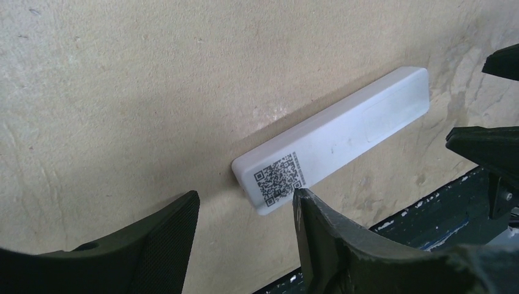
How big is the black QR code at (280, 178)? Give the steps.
Physical size ≈ 2.7 cm
Edge pixels: (260, 190), (300, 168)
Apparent size = √((300 - 260)² + (190 - 168)²) = 46 px
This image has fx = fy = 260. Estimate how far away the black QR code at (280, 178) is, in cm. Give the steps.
Depth = focal length · physical size / apparent size = 260 · 2.7 / 46 = 15.3 cm
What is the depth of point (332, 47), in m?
0.167
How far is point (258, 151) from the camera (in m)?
0.157
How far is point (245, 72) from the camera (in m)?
0.149
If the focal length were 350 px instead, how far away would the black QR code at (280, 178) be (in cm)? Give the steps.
Depth = focal length · physical size / apparent size = 350 · 2.7 / 46 = 20.5 cm
